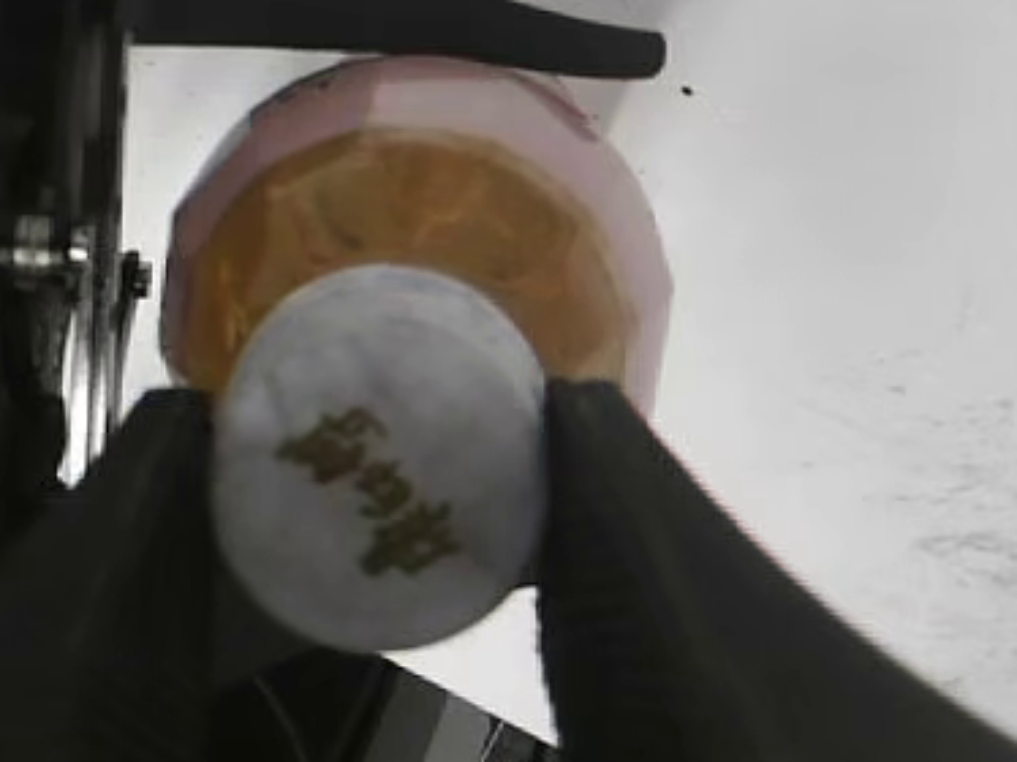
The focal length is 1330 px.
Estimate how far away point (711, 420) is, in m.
0.326
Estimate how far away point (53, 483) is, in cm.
17.7
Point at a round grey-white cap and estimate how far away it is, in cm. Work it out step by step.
Pixel: (382, 458)
Edge pixels: (377, 265), (377, 651)
Apparent size = 651 - 265 = 386 px
True size ≈ 3.2 cm
Depth = focal length × true size / apparent size = 1330 × 3.2 / 386 = 11.0 cm
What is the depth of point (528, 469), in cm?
10.9
